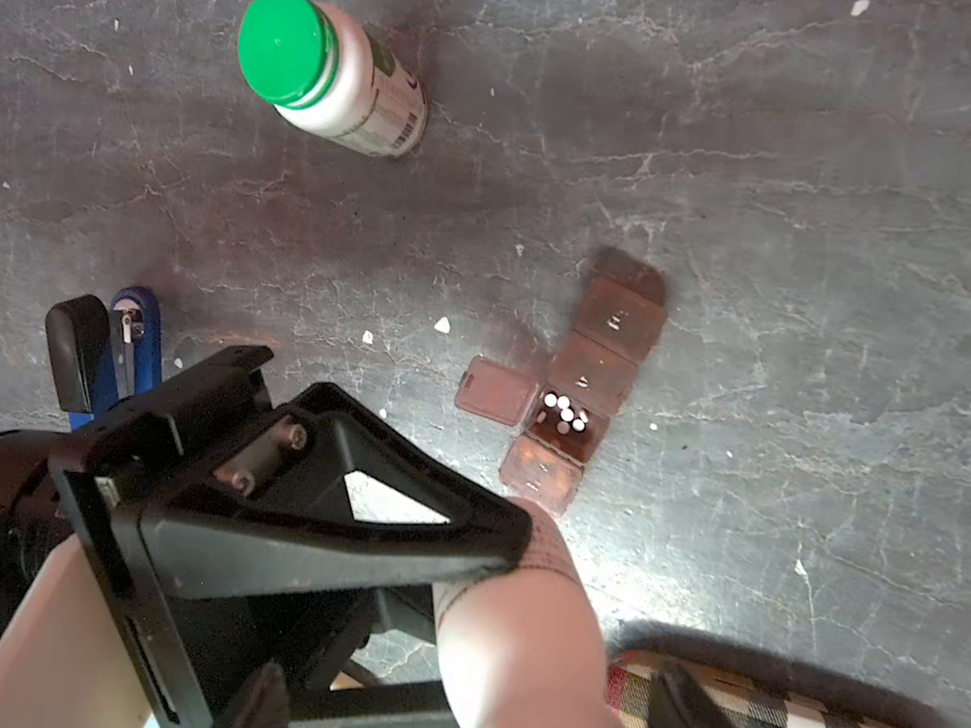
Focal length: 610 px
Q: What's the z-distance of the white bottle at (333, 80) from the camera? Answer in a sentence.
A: Its depth is about 25.3 cm.
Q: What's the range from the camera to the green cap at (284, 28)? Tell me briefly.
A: Approximately 24.2 cm.
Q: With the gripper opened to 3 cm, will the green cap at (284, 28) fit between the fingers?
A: No.
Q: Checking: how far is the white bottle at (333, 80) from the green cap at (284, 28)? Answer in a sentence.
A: My estimate is 2.5 cm.
